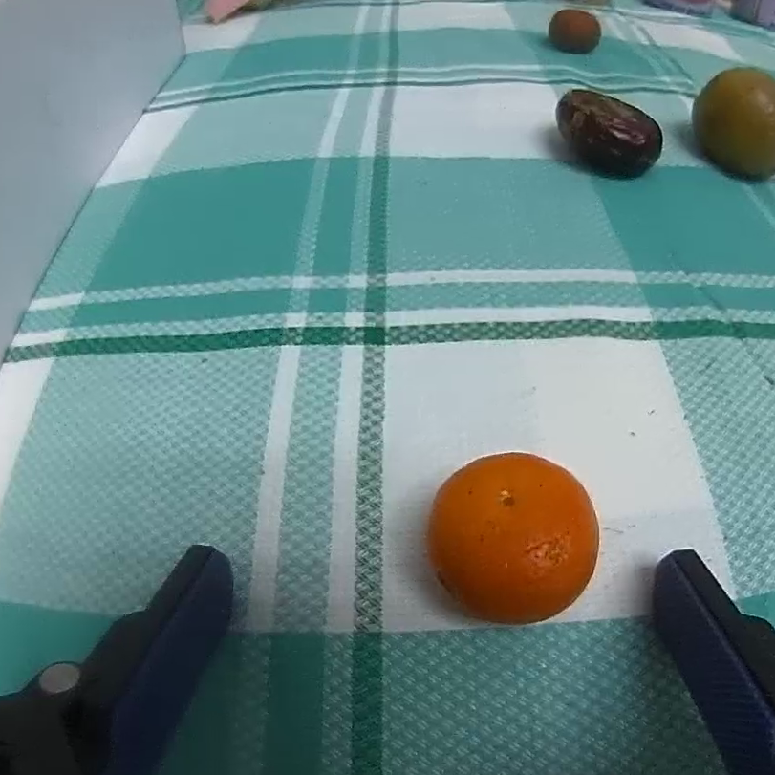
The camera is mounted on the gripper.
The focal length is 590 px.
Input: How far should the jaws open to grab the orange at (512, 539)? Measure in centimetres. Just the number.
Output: 3.1
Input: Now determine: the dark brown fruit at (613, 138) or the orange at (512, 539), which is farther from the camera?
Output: dark brown fruit
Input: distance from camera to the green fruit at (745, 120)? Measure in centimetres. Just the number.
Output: 19.6
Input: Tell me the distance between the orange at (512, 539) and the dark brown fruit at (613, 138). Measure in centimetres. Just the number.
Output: 16.4
